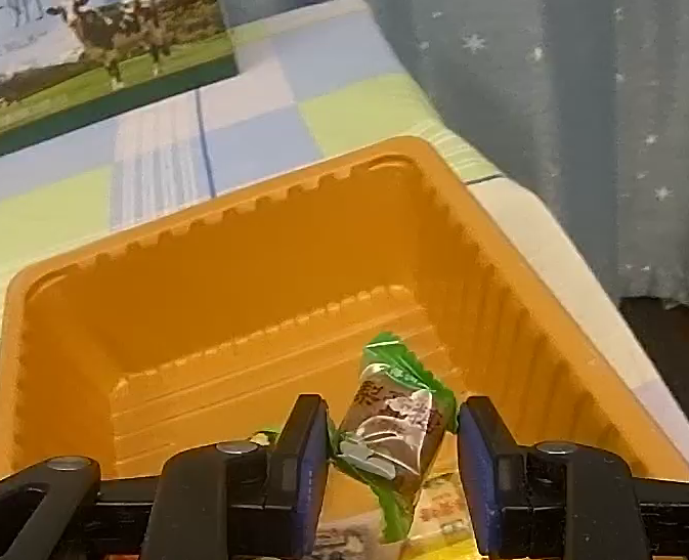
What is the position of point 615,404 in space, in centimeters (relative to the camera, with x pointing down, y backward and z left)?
(3.8, -21.8, -8.0)

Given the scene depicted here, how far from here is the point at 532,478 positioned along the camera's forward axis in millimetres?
99

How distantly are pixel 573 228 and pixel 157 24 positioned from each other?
74.4 centimetres

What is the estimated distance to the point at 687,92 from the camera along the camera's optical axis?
3.357 feet

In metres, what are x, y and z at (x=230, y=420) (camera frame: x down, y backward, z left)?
(0.063, -0.341, 0.051)

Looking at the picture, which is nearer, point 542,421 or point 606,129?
point 542,421

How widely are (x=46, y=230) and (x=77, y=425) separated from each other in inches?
9.08

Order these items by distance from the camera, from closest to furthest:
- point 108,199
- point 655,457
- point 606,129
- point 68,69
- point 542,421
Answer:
point 655,457 → point 542,421 → point 108,199 → point 68,69 → point 606,129

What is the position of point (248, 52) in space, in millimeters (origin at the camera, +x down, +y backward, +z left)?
(-206, -675, 89)

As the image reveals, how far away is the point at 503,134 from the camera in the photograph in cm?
95.6

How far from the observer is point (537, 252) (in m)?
0.380

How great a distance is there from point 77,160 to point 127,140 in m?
0.044

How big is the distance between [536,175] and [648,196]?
0.274 meters

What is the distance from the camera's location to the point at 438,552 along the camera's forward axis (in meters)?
0.249

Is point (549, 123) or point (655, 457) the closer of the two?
point (655, 457)

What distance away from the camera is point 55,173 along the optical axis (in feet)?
1.875

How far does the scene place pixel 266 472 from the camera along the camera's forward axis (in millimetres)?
100

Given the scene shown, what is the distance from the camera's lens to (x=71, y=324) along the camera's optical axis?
13.94 inches

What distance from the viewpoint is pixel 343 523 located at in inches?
10.03

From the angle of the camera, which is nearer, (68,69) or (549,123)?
(68,69)

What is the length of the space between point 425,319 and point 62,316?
173mm

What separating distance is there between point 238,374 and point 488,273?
137mm

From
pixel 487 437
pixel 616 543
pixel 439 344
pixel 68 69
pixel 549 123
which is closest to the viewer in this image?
pixel 616 543
